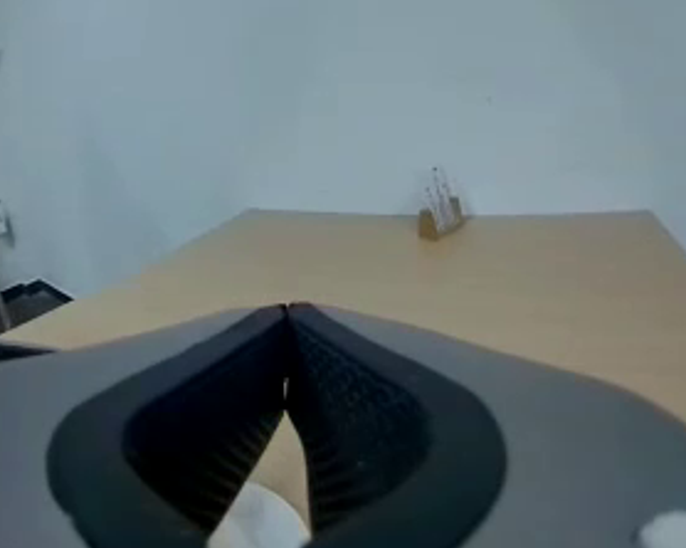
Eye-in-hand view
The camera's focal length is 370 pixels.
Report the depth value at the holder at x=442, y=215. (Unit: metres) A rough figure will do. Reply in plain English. The estimated depth of the holder at x=442, y=215 from the camera is 0.71 m.
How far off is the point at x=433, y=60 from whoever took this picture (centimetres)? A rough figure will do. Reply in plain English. The z-distance from the camera to the point at x=433, y=60 is 64 cm.
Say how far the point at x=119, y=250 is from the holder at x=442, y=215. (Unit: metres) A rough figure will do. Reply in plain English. Straight-line distance, the point at x=119, y=250 to the holder at x=442, y=215: 1.26 m.
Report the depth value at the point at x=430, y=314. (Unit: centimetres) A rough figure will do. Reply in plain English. The distance between the lens and the point at x=430, y=314 is 51 cm.
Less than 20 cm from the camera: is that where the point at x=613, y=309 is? no
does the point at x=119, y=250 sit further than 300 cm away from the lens no
